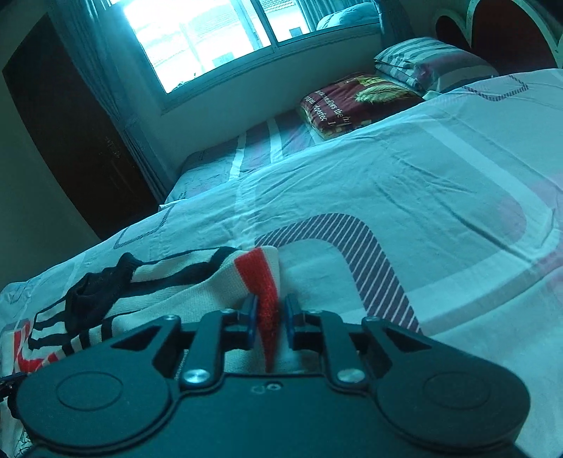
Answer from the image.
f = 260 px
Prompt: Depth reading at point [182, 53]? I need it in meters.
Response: 1.39

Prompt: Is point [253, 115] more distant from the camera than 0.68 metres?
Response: Yes.

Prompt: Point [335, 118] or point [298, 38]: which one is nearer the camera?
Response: point [335, 118]

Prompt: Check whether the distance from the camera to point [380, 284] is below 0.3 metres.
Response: Yes.

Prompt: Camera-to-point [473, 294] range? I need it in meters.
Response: 0.12

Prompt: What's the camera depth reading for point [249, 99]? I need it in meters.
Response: 1.52

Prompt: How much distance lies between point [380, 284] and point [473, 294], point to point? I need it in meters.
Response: 0.06

